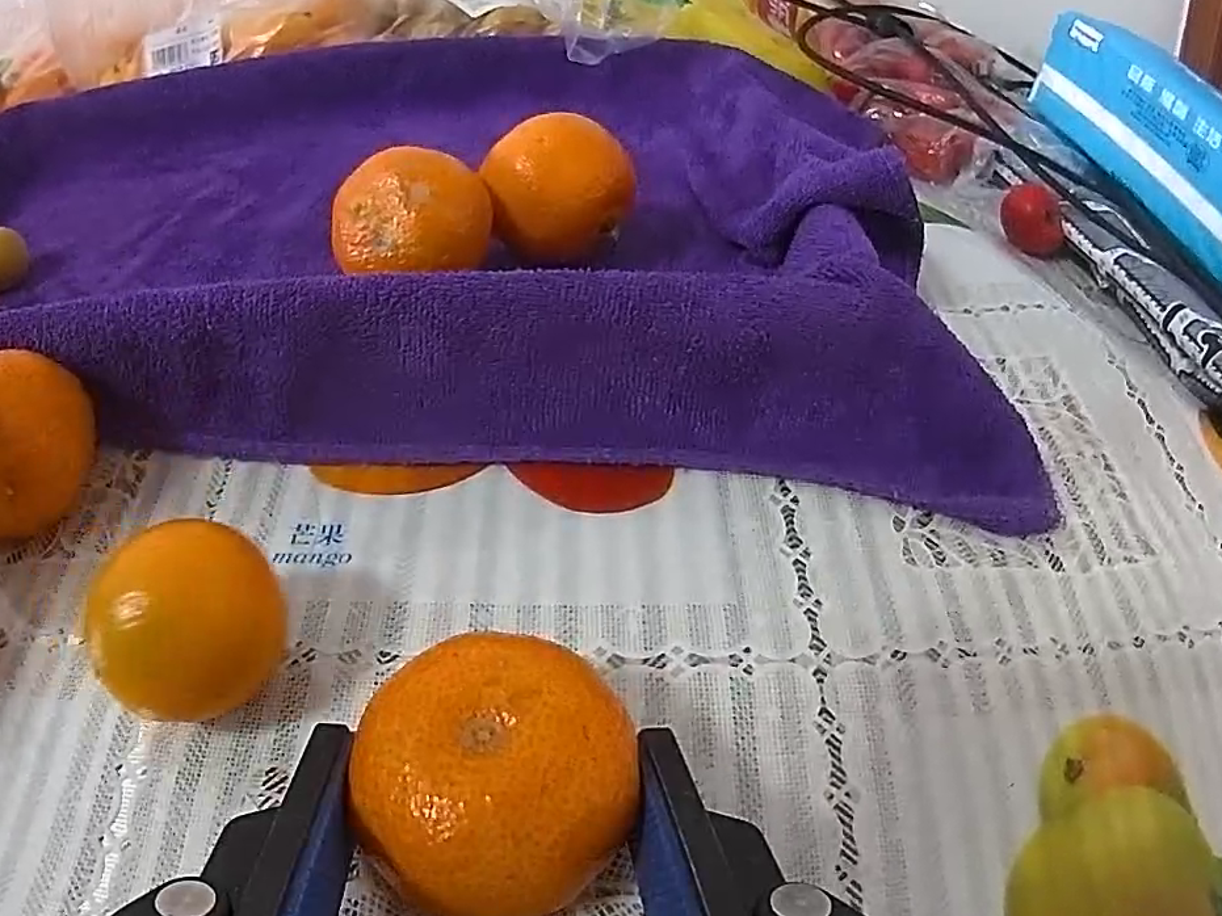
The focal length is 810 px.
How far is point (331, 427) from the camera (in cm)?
17.1
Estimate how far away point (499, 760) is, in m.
0.095
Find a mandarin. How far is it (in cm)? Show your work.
Pixel: (495, 755)
Endpoints: (387, 869), (605, 683)
Size in the image = √((605 - 387)² + (869 - 683)²) = 287 px
Real size ≈ 3.7 cm
Distance = focal length · real size / size in the image = 810 · 3.7 / 287 = 10.4 cm
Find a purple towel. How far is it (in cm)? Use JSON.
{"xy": [751, 323], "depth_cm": 14.8}
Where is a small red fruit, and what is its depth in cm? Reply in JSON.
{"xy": [1028, 210], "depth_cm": 22.9}
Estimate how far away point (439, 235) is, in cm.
18.4
